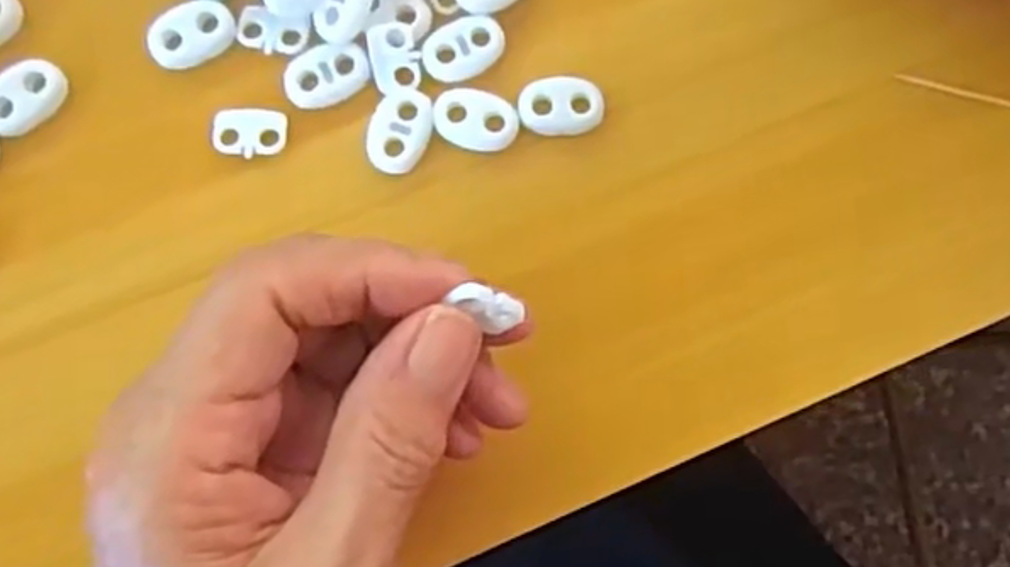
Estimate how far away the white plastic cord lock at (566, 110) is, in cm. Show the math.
Edge pixels: (516, 105), (605, 105)
Physical size ≈ 2.4 cm
Size in pixels = 605 - 516 = 89 px
Focal length ≈ 1060 px
Distance from the camera = focal length * physical size / size in pixels = 1060 * 2.4 / 89 = 28.6 cm
